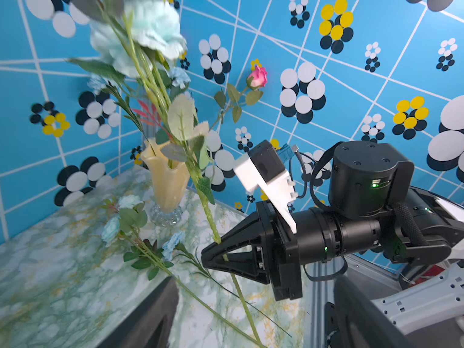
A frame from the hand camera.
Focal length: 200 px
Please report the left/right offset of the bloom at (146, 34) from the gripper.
Left by 0.083 m.
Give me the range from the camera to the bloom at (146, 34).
0.159 m.
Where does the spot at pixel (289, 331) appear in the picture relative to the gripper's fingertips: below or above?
Below.
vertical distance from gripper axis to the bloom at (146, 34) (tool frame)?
Up by 0.105 m.
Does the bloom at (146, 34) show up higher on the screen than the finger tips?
Yes.
